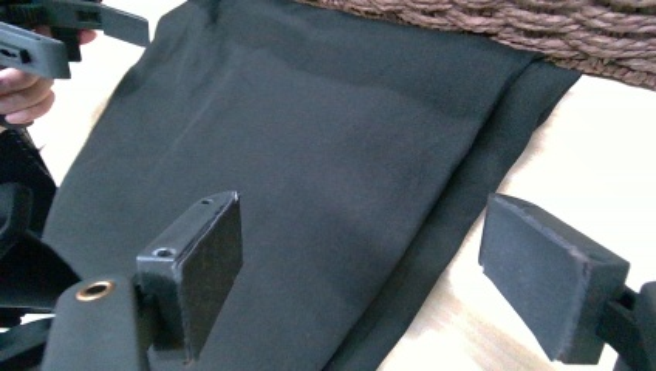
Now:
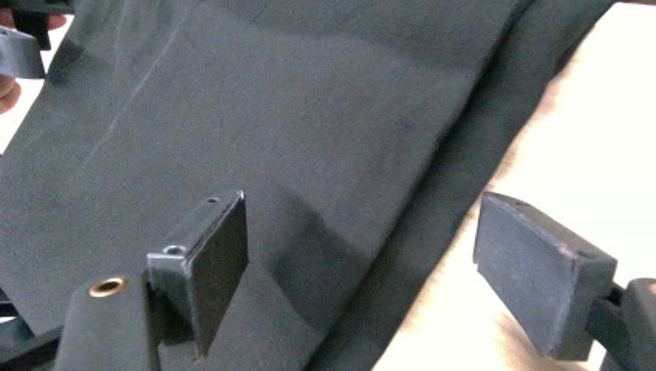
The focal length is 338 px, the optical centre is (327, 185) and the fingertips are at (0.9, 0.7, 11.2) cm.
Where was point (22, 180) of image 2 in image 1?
[91, 186]
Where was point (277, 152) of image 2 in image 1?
[321, 173]
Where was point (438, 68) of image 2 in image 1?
[452, 116]
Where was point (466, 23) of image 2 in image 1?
[473, 85]
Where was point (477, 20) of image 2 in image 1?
[481, 84]
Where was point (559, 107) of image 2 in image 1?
[546, 149]
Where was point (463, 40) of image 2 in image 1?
[471, 97]
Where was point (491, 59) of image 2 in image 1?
[491, 112]
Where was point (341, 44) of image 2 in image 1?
[376, 92]
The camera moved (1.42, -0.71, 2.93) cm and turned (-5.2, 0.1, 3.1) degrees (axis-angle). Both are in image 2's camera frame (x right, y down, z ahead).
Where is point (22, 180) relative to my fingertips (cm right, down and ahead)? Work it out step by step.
Same point in image 1: (91, 186)
Lens distortion: small
Without the rotation = (91, 186) rotated by (5.2, -0.1, -3.1) degrees = (89, 168)
Disparity in x = 89 − 22 = 67 px
Pixels from centre = 89 − 327 = -238 px
Depth = (focal length × move right − pixels from centre × move ahead) ÷ disparity = (338 × 1.42 − (-238) × 2.93) ÷ 67 = (479.96 − (-697.34)) ÷ 67 = 1177.3 ÷ 67 = 17.6 cm
Right of the camera ≈ -16.1 cm
Down from the camera ≈ -0.3 cm
Offset = (right, down, depth) − fingertips = (-16.1, -0.3, 17.6) − (0.9, 0.7, 11.2) = (-17.0, -1.0, 6.4) cm
Between the fingers? no
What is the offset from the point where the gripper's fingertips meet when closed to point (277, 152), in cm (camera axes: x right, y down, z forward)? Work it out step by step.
Same point in image 1: (321, 173)
Lens distortion: small
Without the rotation = (321, 173) rotated by (5.2, -0.1, -3.1) degrees = (319, 142)
Disparity in x = 319 − 277 = 42 px
Pixels from centre = 319 − 327 = -8 px
Depth = (focal length × move right − pixels from centre × move ahead) ÷ disparity = (338 × 1.42 − (-8) × 2.93) ÷ 42 = (479.96 − (-23.44)) ÷ 42 = 503.4 ÷ 42 = 12.0 cm
Right of the camera = (x − centre x) × depth ÷ focal length = (277 − 327) × 12.0 ÷ 338 = -1.8 cm
Down from the camera = (y − centre y) × depth ÷ focal length = (152 − 185) × 12.0 ÷ 338 = -1.2 cm
Offset = (right, down, depth) − fingertips = (-1.8, -1.2, 12.0) − (0.9, 0.7, 11.2) = (-2.7, -1.9, 0.8) cm
Between the fingers? maybe
